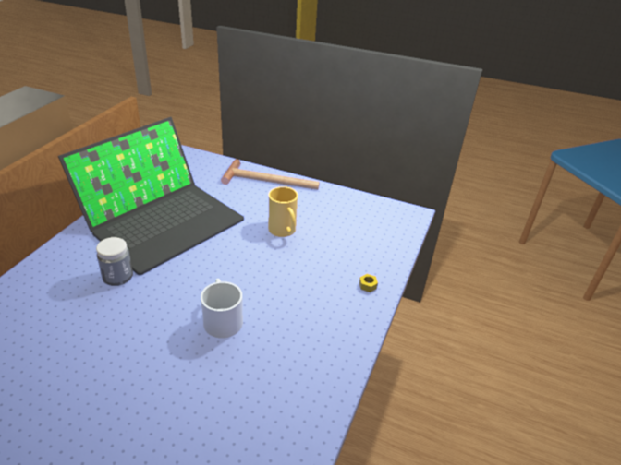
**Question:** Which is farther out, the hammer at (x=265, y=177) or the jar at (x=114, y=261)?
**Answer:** the hammer

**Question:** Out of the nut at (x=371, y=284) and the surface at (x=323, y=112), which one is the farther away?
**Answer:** the surface at (x=323, y=112)

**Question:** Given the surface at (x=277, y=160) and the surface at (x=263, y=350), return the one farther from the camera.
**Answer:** the surface at (x=277, y=160)

